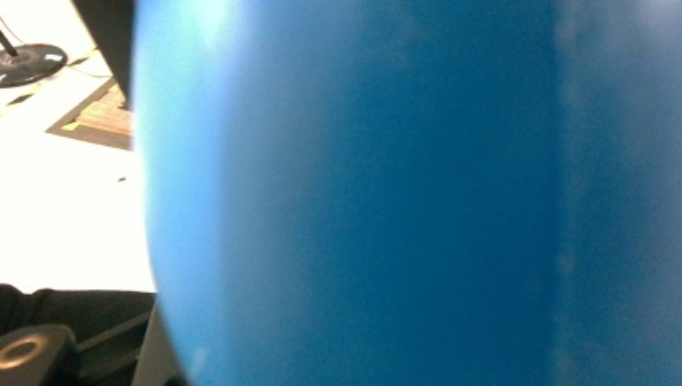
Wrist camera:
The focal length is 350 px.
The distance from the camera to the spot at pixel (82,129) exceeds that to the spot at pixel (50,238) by 36.3 centimeters.
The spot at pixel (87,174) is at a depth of 108.3 centimeters.
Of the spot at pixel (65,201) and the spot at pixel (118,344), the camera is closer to the spot at pixel (118,344).
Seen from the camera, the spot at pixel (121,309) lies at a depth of 39.7 centimeters.
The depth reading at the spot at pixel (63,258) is 83.8 centimeters.
